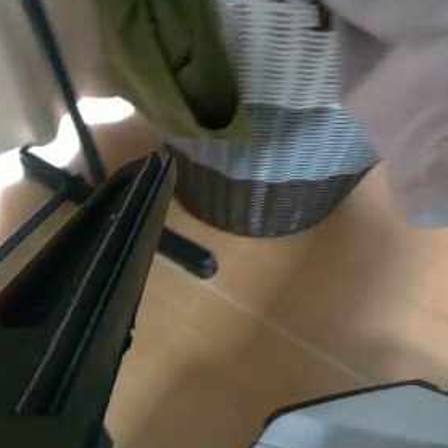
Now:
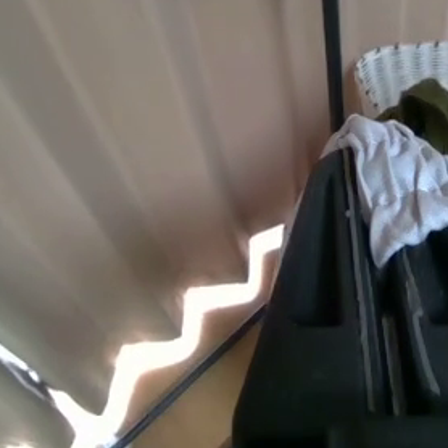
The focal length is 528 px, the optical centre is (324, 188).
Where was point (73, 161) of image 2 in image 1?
out of view
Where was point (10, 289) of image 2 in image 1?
out of view
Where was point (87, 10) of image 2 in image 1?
out of view
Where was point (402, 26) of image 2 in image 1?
out of view
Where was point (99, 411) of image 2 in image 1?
out of view
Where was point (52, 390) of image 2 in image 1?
out of view
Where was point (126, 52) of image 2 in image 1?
out of view
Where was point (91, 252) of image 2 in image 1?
out of view
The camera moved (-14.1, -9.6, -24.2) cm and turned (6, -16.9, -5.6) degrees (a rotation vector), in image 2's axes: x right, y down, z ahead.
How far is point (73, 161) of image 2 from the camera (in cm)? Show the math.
In image 1: out of view, so can't triangulate
Estimated depth ≈ 71.3 cm
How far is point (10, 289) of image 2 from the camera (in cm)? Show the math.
In image 1: out of view, so can't triangulate
Estimated depth ≈ 73.9 cm
